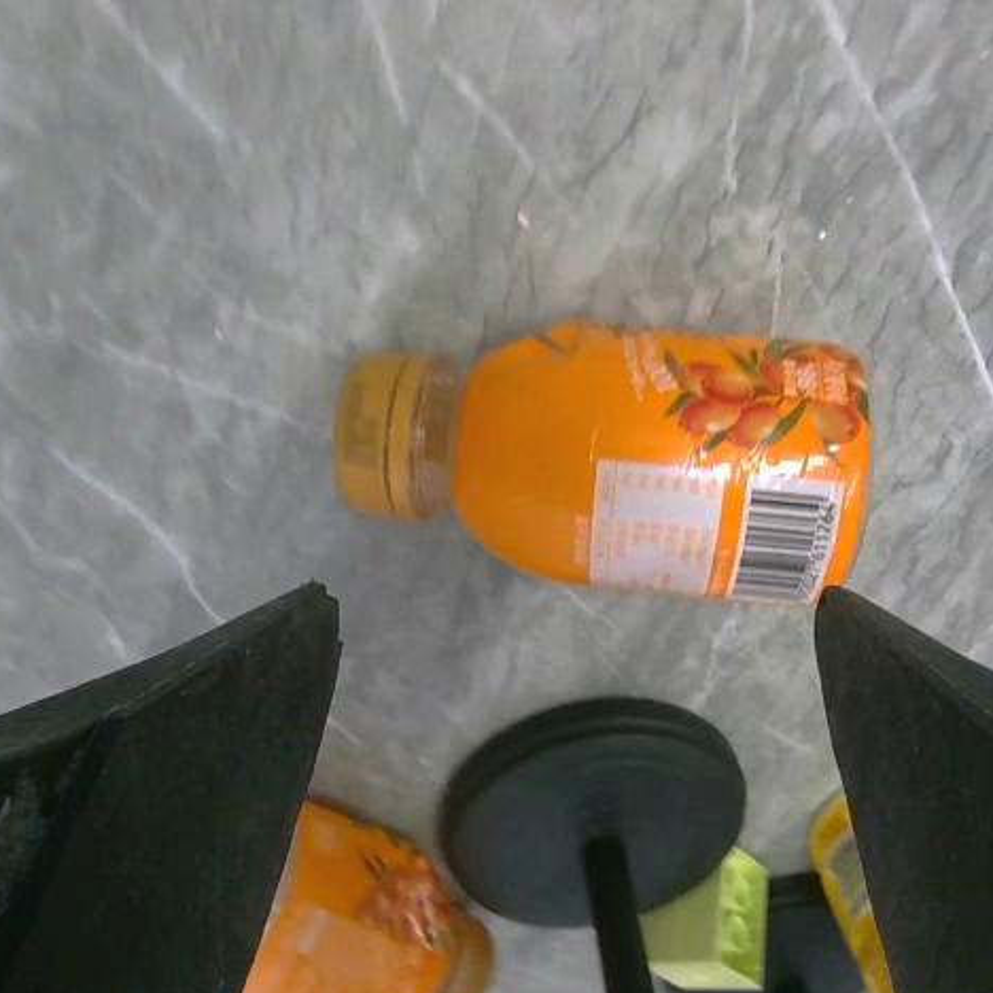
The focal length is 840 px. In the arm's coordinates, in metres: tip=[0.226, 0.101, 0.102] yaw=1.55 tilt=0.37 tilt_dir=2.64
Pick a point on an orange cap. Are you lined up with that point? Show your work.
Orange cap: pixel (376, 414)
Going straight down, the gripper lands at: (550, 515)
Offset right in the picture ≈ -0.035 m
Offset up in the picture ≈ 0.014 m
Picture right, in the arm's axes = (cos(yaw), sin(yaw)) = (cos(1.55), sin(1.55)) = (0.021, 1.000)
Picture up, in the arm's axes = (-sin(yaw), cos(yaw)) = (-1.000, 0.021)
Move = offset right · picture right + offset up · picture up = -0.035 · (0.021, 1.000) + 0.014 · (-1.000, 0.021) = (-0.015, -0.035) m
New position = tip + move = (0.226, 0.101) + (-0.015, -0.035) = (0.211, 0.066) m
Length of the move = √((-0.015)² + (-0.035)²) = 0.038 m
Lined up (within 0.02 m)? 0.038 ≥ 0.02, so no
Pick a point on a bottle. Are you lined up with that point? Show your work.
Bottle: pixel (612, 457)
Going straight down, the gripper lands at: (550, 515)
Offset right in the picture ≈ 0.013 m
Offset up in the picture ≈ 0.013 m
Picture right, in the arm's axes = (cos(yaw), sin(yaw)) = (cos(1.55), sin(1.55)) = (0.021, 1.000)
Picture up, in the arm's axes = (-sin(yaw), cos(yaw)) = (-1.000, 0.021)
Move = offset right · picture right + offset up · picture up = 0.013 · (0.021, 1.000) + 0.013 · (-1.000, 0.021) = (-0.013, 0.013) m
New position = tip + move = (0.226, 0.101) + (-0.013, 0.013) = (0.213, 0.114) m
Length of the move = √((-0.013)² + 0.013²) = 0.018 m
Lined up (within 0.02 m)? 0.018 < 0.02, so yes
